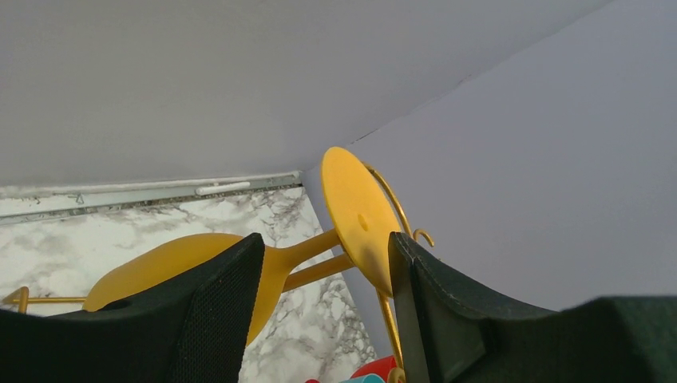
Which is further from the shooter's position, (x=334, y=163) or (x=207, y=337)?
(x=334, y=163)

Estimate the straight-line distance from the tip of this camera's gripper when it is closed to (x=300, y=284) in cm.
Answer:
8.8

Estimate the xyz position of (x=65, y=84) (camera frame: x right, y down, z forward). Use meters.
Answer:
(-0.192, -0.077, 0.237)

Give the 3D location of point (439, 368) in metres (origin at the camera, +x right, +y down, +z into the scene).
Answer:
(0.022, 0.038, 0.076)

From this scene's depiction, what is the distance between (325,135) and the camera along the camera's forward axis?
633mm

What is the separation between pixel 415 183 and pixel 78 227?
580 millimetres

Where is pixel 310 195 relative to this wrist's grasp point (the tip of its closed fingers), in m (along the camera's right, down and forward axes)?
(-0.067, -0.020, 0.695)

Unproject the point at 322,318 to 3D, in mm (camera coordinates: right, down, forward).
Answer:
(-37, 236, 660)

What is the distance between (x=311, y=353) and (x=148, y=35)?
0.54 metres

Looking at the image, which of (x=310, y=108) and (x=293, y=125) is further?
(x=293, y=125)

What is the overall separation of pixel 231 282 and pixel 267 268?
0.07 m

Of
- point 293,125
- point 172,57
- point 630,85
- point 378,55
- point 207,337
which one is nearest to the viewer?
point 207,337

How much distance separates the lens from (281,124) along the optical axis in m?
0.49

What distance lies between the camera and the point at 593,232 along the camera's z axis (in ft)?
2.00

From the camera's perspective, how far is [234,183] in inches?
24.29

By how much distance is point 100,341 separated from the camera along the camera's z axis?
48 mm

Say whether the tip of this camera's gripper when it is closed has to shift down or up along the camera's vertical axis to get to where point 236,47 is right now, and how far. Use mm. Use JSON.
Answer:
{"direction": "up", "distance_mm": 137}

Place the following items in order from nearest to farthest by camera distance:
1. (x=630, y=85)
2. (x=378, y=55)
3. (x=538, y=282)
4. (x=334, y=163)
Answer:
(x=334, y=163) < (x=378, y=55) < (x=630, y=85) < (x=538, y=282)

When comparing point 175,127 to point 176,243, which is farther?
point 175,127

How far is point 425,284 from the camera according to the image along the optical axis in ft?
0.29

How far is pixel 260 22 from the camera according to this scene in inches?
10.17

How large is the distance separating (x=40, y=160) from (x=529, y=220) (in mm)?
724

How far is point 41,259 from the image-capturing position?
334mm

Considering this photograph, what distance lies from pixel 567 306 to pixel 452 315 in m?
0.72

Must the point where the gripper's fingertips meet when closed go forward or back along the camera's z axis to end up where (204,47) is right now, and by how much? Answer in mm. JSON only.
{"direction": "forward", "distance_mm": 111}

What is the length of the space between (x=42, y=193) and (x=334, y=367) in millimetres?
513

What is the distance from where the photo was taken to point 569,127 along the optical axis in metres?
0.61
